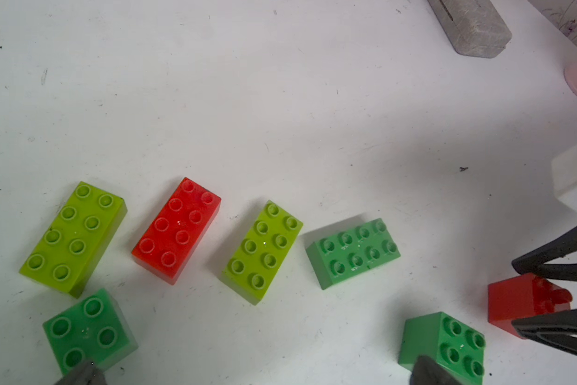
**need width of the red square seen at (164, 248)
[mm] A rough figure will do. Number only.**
32

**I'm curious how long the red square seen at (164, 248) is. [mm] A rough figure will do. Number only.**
64

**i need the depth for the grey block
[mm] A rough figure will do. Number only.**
392

